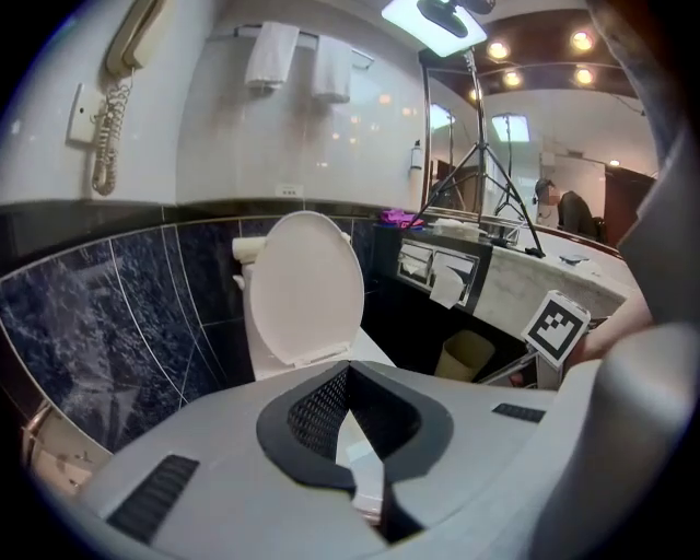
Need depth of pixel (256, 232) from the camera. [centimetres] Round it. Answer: It's 55 cm away.
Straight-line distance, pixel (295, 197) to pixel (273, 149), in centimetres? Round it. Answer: It comes to 20 cm.
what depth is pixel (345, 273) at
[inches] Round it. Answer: The camera is 21 in from pixel (345, 273).
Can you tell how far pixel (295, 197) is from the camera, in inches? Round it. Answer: The camera is 23 in from pixel (295, 197).
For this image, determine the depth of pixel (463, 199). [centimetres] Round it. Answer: It's 85 cm away.
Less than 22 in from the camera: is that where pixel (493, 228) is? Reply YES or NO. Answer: NO
